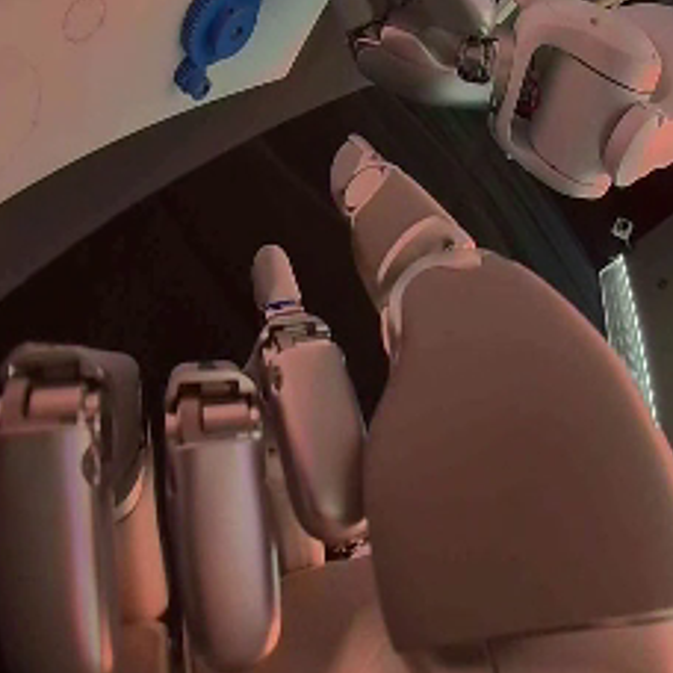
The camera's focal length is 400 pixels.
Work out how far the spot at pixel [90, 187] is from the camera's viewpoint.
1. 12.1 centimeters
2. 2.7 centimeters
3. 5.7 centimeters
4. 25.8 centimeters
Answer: 4
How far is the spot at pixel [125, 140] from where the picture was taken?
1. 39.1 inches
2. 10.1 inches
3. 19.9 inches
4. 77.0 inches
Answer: 2
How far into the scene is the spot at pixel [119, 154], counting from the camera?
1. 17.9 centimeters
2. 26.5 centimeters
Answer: 2
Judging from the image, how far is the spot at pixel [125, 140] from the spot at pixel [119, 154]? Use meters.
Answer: 0.012 meters
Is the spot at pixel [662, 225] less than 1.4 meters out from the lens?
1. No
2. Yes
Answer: 1
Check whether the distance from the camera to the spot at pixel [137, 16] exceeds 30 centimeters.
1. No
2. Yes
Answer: 1
